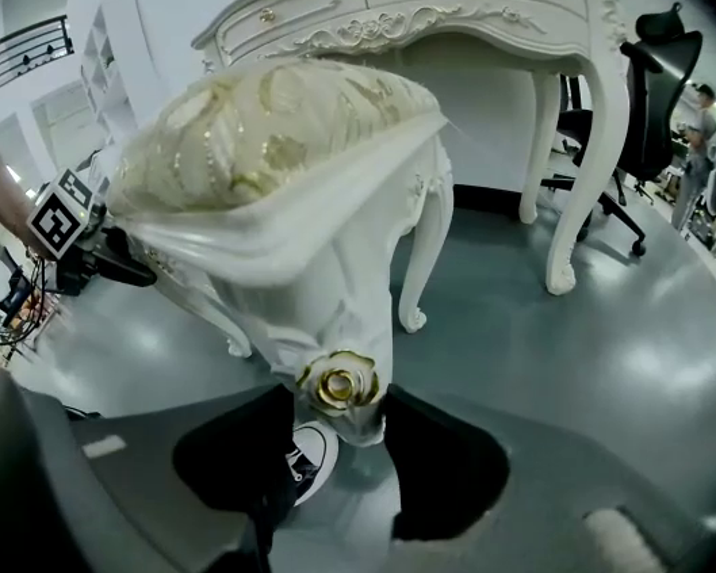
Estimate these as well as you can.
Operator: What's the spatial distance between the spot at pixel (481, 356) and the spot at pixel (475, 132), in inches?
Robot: 30
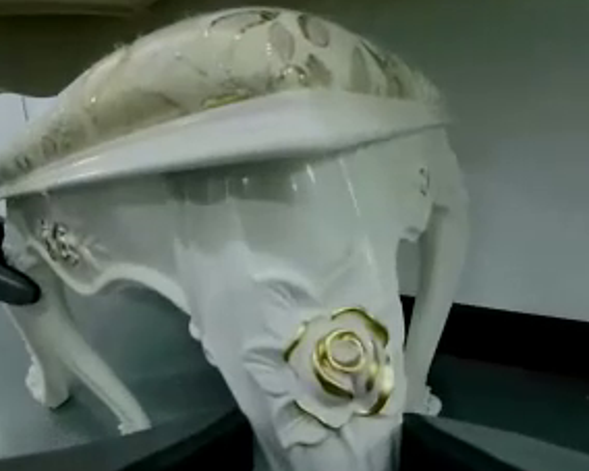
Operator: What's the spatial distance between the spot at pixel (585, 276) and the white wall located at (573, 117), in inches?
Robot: 8
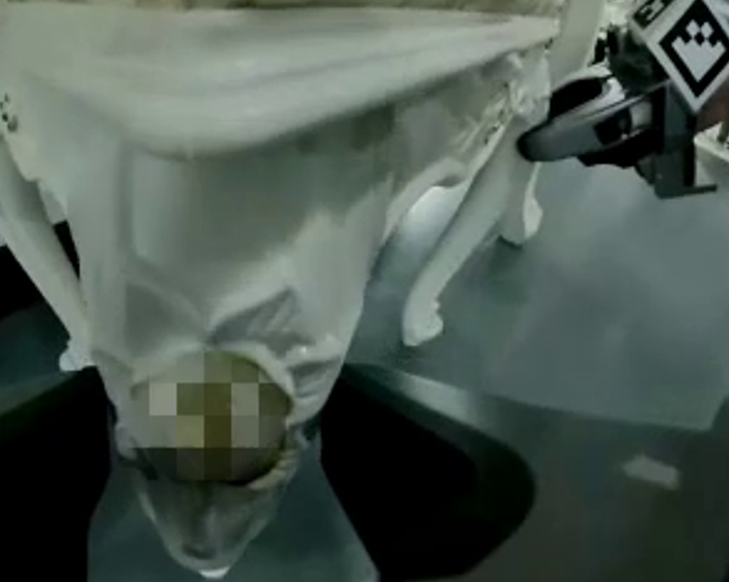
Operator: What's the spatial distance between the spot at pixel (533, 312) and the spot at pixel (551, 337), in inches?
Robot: 2
